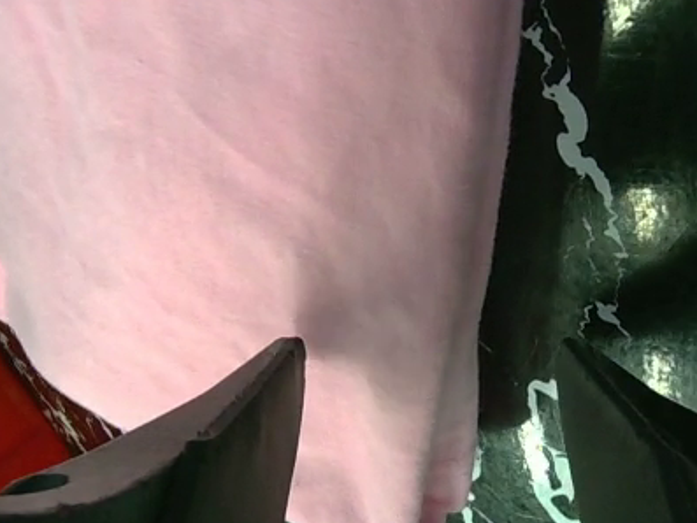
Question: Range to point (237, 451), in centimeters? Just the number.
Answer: 10.2

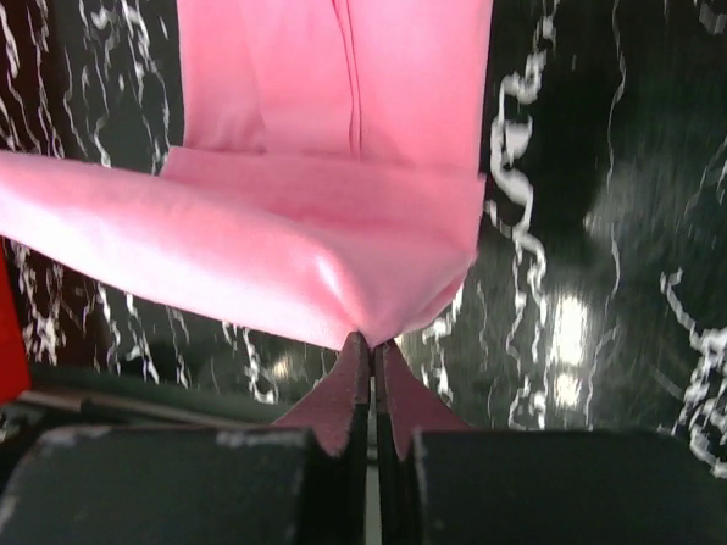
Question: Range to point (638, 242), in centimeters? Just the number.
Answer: 26.4

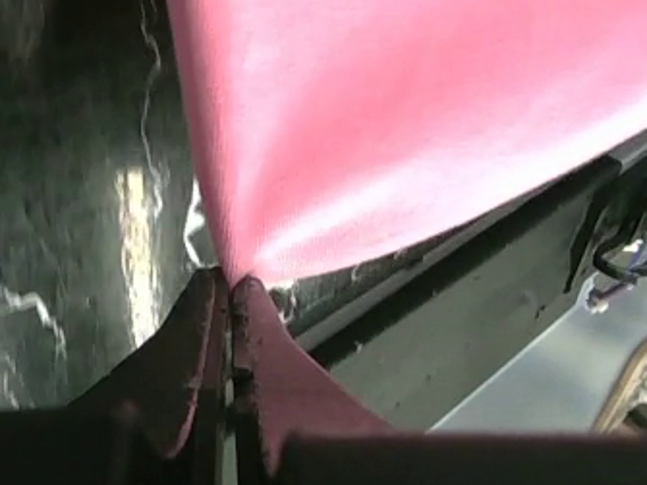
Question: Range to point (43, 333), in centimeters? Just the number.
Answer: 18.4

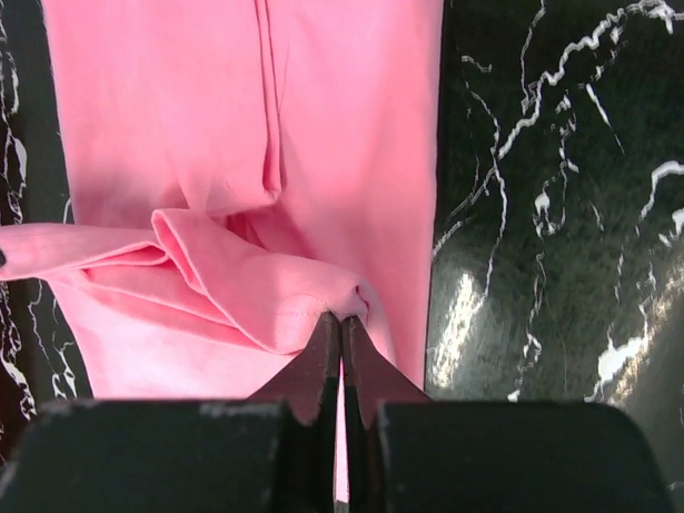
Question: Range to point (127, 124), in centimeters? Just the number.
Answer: 24.0

